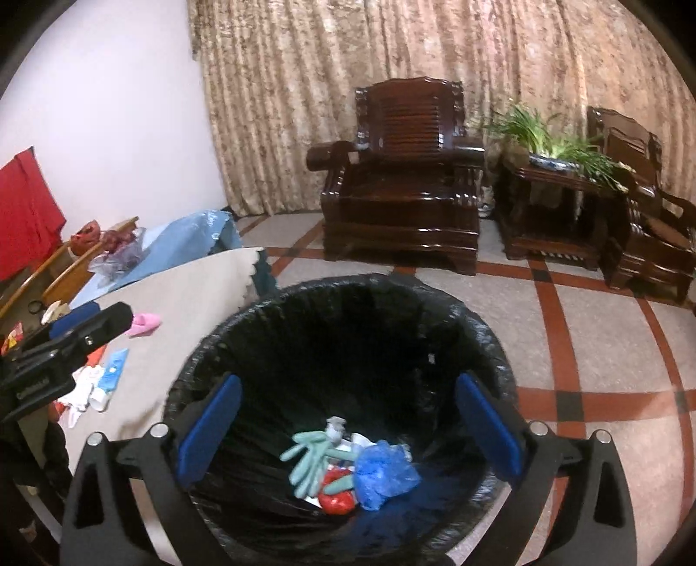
The spot at column 501, row 337 has a depth from the camera of 0.856 m.
In this image, the depth of the spot at column 523, row 263 is roughly 1.187 m.
The nearer to the camera, of the spot at column 179, row 258 and the spot at column 573, row 271, is the spot at column 179, row 258.
